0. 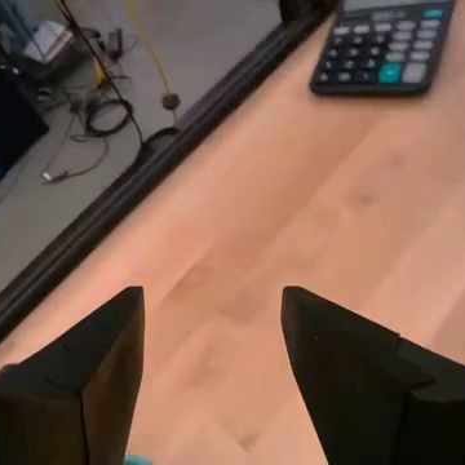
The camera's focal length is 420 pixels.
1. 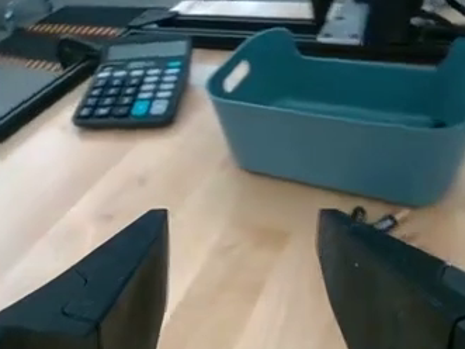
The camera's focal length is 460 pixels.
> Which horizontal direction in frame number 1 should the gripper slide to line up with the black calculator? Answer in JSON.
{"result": "left"}
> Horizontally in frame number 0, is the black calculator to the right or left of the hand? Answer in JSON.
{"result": "right"}
